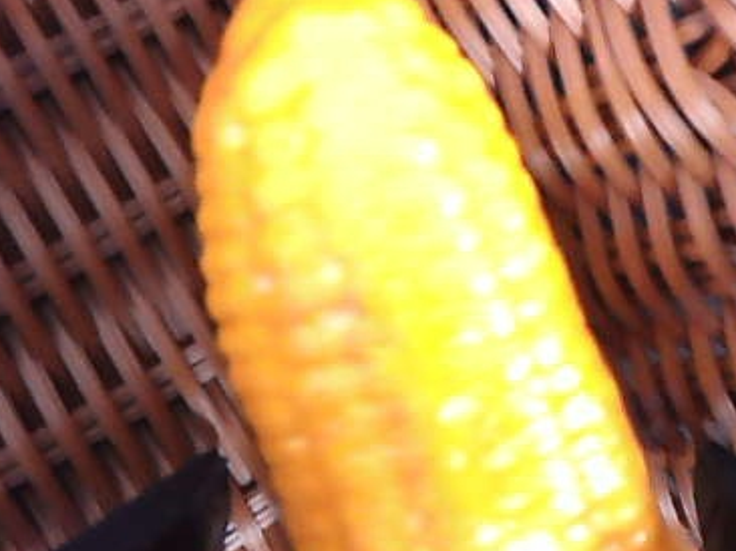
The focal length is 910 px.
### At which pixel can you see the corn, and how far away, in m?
433,413, 0.10 m

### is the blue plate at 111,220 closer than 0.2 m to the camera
The camera can't see the blue plate from here.

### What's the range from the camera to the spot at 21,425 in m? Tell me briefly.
The spot at 21,425 sits 0.13 m from the camera.

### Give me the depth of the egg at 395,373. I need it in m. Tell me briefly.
The camera can't see the egg from here.

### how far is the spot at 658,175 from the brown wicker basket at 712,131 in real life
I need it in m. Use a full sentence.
A straight line from the brown wicker basket at 712,131 to the spot at 658,175 would be 0.01 m long.

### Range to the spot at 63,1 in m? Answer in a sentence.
The distance between the camera and the spot at 63,1 comes out to 0.13 m.

